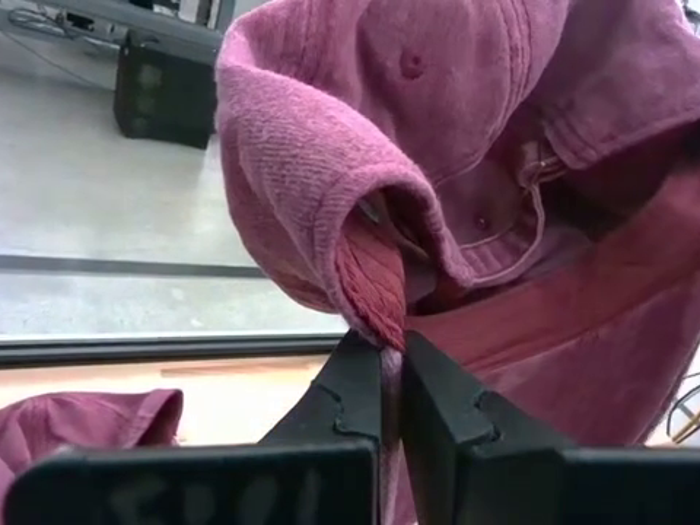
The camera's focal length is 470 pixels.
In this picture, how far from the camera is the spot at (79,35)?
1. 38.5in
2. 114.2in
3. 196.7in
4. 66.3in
2.
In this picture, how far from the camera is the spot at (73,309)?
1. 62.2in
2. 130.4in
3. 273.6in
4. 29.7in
1.
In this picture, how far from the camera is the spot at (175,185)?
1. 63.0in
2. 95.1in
2.
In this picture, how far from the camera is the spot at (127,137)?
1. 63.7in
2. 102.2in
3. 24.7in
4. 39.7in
2.
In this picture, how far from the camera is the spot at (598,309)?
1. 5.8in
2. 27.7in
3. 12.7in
1.
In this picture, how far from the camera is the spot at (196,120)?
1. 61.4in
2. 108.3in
2.
